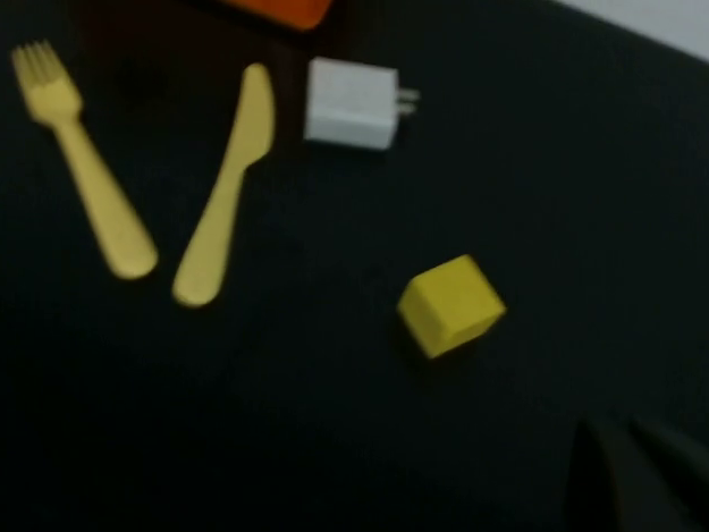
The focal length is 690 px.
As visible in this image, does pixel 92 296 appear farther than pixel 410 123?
No

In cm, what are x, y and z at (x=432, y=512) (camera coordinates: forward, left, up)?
(33.0, -3.8, -11.8)

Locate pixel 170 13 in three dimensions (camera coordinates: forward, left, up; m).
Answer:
(0.455, 0.120, 0.165)

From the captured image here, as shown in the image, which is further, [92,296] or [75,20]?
[75,20]

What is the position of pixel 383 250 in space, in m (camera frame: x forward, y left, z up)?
(0.397, -0.017, 0.009)

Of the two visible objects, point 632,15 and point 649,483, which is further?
point 632,15

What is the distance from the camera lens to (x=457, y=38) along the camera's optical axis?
494 mm

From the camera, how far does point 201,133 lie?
413 mm

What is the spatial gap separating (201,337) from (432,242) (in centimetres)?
14.5

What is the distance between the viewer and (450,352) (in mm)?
373

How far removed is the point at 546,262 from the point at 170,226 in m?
0.219

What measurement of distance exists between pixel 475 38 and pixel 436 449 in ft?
0.984

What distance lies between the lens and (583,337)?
393mm

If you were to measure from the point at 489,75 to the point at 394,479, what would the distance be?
11.33 inches

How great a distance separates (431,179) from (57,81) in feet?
0.744

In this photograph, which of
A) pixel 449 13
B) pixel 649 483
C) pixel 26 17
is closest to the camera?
pixel 649 483

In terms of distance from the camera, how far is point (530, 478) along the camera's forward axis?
0.347 meters

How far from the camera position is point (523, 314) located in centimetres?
39.3

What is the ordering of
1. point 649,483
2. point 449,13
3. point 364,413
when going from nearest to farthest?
point 649,483 → point 364,413 → point 449,13

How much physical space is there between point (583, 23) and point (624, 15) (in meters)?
0.038

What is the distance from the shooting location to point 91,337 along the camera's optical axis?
34.0 cm

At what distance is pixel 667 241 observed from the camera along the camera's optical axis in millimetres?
439

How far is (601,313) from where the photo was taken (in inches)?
15.86
